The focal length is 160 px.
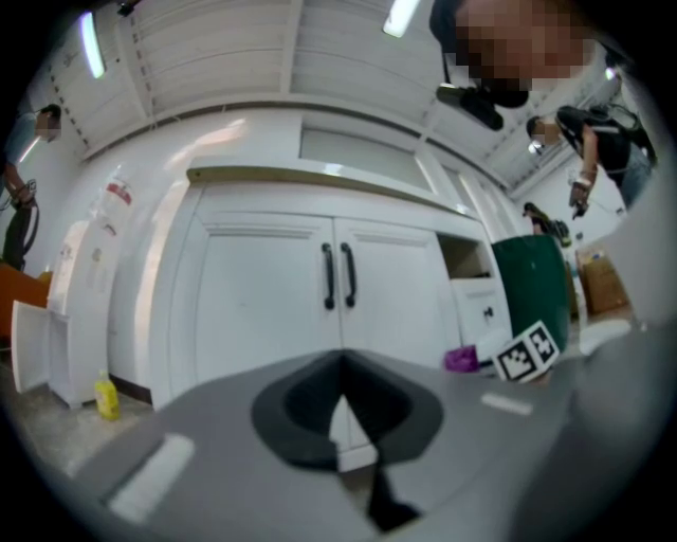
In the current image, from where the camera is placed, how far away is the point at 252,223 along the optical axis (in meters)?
0.275

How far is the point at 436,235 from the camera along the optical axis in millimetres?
422

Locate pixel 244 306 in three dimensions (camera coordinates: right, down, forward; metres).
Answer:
(-0.152, 0.056, 0.230)

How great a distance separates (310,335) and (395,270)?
213mm

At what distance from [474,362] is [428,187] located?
207.7 centimetres

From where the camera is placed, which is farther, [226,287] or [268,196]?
[268,196]

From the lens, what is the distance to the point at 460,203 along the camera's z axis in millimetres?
1470

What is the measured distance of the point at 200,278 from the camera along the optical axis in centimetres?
21.9

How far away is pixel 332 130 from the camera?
158.4 cm

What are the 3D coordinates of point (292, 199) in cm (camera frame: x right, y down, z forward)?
(-10.1, -15.5, 31.5)

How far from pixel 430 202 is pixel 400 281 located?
11.66 inches

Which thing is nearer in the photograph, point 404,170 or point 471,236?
point 471,236

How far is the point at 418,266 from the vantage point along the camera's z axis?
35.1 cm

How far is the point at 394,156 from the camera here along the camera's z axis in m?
1.745

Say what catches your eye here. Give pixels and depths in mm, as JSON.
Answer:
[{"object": "white panelled cabinet", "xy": [266, 302], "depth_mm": 241}]

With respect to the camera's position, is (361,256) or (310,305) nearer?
(310,305)

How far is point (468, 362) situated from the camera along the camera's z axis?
23.7 cm

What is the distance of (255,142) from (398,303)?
159.1cm
